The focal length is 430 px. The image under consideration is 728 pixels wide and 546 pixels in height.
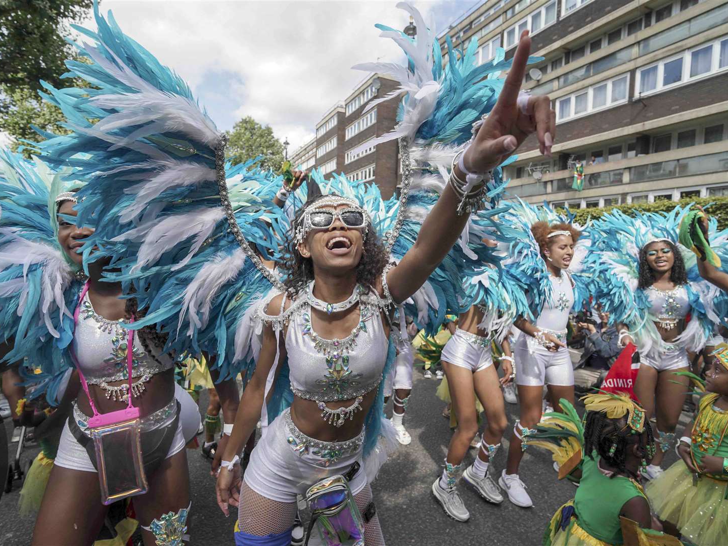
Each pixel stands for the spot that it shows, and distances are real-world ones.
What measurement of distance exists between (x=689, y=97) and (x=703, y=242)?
61.0 ft

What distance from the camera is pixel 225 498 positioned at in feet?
6.49

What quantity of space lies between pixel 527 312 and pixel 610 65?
73.0ft

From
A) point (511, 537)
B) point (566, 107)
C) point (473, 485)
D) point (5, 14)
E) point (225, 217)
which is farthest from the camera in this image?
point (566, 107)

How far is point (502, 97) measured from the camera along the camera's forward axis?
3.61 ft

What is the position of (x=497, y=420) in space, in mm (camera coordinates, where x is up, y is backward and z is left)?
(-1174, -3377, -1067)

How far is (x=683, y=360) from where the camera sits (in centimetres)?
386

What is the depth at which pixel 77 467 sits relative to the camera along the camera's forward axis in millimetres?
1952

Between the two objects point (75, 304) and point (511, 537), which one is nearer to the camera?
point (75, 304)

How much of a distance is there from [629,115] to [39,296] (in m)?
23.4

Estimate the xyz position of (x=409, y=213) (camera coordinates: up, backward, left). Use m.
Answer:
(0.28, -2.01, -0.22)

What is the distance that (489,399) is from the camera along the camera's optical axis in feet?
11.2

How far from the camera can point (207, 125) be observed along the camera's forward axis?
5.87 ft

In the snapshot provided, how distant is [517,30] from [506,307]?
91.0 feet

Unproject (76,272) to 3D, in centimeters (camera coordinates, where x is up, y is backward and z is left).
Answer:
(0, -221, 147)

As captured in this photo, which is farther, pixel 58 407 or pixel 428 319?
pixel 58 407

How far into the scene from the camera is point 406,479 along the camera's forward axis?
3872 mm

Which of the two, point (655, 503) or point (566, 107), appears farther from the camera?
point (566, 107)

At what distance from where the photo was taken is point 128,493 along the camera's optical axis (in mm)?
1909

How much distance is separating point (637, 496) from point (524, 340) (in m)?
2.01

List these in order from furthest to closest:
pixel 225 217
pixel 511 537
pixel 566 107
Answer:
pixel 566 107
pixel 511 537
pixel 225 217

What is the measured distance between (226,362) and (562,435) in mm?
1914

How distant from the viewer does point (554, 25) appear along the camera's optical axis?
2322 cm
